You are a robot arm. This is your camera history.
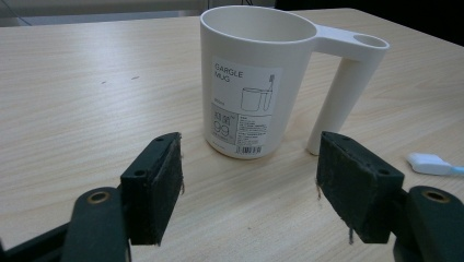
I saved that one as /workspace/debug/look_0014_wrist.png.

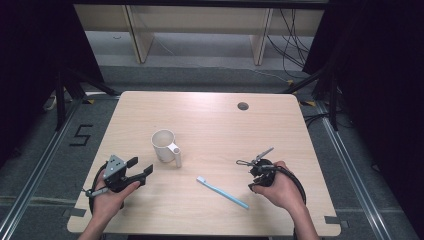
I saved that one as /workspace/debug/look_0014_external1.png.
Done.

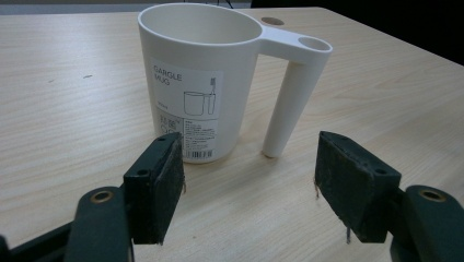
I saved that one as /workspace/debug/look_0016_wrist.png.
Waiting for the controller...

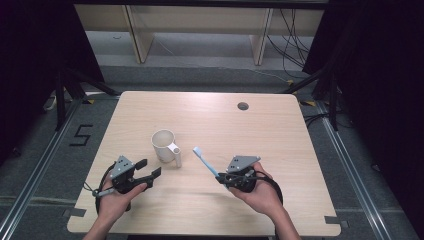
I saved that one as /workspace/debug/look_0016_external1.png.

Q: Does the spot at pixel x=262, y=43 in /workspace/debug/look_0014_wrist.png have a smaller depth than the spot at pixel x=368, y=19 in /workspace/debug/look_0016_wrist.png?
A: Yes.
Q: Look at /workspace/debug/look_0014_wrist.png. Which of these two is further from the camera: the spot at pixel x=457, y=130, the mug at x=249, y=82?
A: spot at pixel x=457, y=130
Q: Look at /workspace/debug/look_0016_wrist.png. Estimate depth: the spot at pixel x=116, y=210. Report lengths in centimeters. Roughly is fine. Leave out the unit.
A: 6
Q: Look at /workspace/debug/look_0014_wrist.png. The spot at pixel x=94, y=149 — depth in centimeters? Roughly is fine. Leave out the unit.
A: 19
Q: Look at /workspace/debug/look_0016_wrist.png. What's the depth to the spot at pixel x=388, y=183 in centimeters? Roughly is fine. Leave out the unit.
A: 7
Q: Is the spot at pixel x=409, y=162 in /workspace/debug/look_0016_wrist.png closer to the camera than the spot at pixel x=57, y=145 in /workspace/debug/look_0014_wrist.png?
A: No.
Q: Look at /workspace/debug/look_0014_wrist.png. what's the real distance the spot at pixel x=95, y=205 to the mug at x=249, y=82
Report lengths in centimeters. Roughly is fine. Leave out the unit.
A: 10
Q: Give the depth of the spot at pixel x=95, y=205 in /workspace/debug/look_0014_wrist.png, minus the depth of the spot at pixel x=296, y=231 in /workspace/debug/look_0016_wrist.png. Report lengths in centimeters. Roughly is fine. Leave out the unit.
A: -9
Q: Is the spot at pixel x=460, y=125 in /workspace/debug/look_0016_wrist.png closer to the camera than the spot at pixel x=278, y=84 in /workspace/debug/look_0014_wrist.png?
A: No.
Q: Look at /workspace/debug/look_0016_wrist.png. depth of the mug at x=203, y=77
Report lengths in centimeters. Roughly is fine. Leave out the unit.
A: 13
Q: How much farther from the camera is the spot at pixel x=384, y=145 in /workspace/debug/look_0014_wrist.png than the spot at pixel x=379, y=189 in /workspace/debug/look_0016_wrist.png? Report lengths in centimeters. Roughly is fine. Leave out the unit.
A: 15
